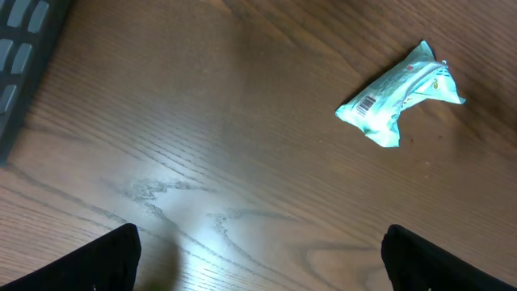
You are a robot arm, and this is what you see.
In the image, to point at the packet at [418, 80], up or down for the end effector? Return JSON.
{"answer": "up"}
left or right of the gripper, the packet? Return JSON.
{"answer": "right"}
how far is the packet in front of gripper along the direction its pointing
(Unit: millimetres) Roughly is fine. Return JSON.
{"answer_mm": 194}
